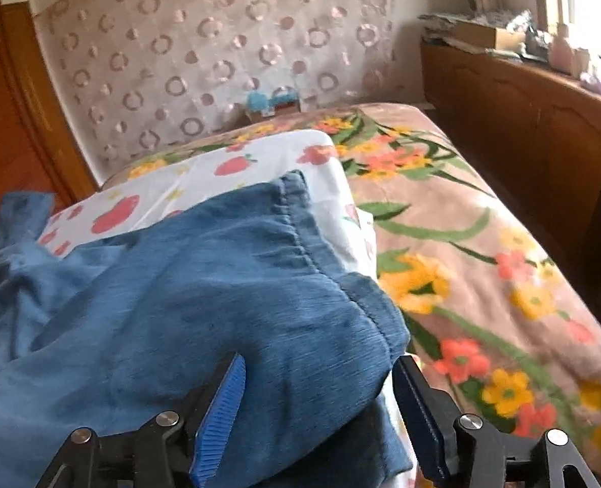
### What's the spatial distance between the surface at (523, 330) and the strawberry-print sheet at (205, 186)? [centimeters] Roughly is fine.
49

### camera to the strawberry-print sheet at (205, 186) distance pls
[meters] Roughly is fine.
0.34

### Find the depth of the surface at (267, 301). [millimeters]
145

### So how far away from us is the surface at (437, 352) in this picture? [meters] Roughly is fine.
0.40

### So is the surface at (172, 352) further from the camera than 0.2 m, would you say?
No.

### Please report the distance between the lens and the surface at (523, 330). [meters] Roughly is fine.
0.38

